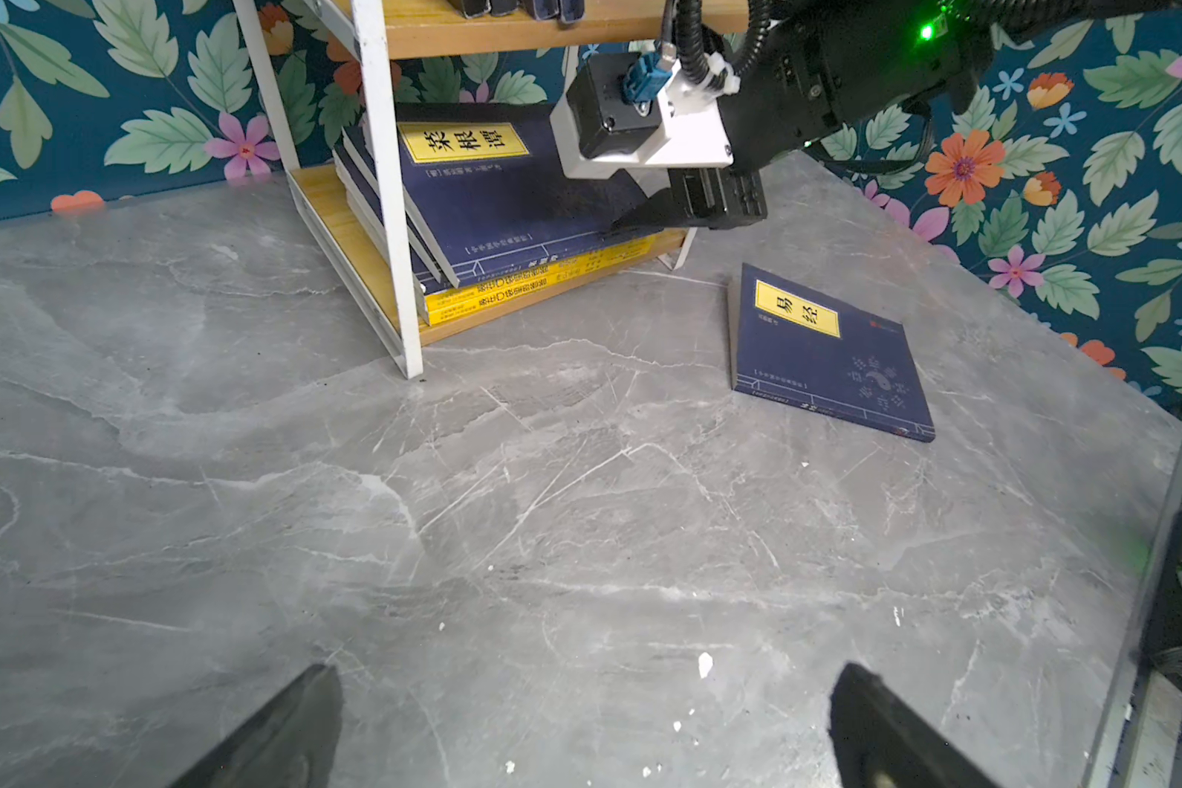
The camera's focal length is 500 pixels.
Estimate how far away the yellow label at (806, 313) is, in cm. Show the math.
Actual span ≈ 9.1 cm
Edge pixels: (755, 292), (838, 327)
Span in the image = √((838 - 755)² + (327 - 292)²) = 90 px
Depth = focal length · actual span / span in the image = 500 · 9.1 / 90 = 50.6 cm
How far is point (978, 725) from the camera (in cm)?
30.6
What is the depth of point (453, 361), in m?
0.381
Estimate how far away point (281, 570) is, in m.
0.275
